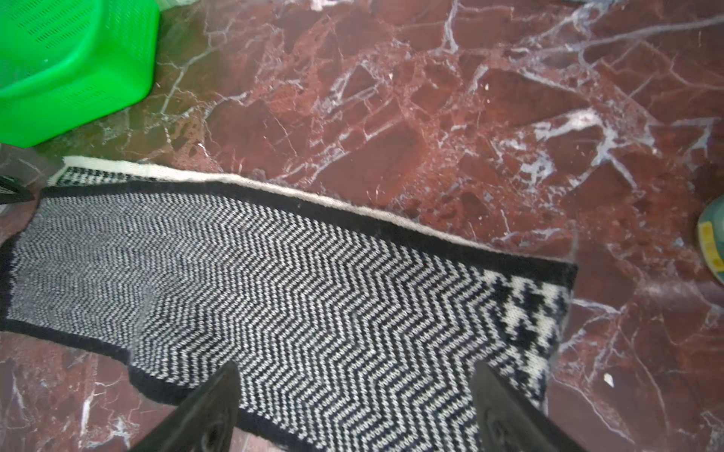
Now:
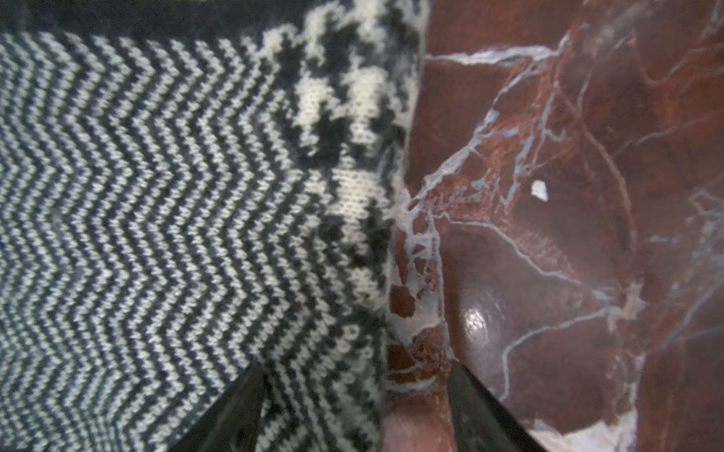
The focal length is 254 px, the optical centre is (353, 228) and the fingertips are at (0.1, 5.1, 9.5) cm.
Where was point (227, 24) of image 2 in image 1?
[465, 258]
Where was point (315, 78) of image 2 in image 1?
[517, 307]
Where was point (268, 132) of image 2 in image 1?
[485, 317]
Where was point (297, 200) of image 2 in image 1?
[500, 356]
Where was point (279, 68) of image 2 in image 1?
[494, 291]
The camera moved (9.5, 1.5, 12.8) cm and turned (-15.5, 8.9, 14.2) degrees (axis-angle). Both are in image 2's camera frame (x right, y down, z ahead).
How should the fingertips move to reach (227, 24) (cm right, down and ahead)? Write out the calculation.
Same point in image 1: (465, 258)
Lens distortion: small
Corrected for the turn = (465, 258) rotated by (15.5, -8.9, -14.2) degrees = (418, 167)
Parallax in x = 418 − 227 = 191 px
Pixels from centre = 418 − 353 = 65 px
Depth = (focal length × move right − pixels from centre × move ahead) / parallax = (254 × 9.5 − 65 × 12.8) / 191 = (2413 − 832) / 191 = 1581 / 191 = 8.3 cm
Right of the camera ≈ -4.1 cm
Down from the camera ≈ -6.2 cm
Offset = (right, down, depth) − fingertips = (-4.1, -6.2, 8.3) − (0.1, 5.1, 9.5) = (-4.2, -11.3, -1.2) cm
Between the fingers? no
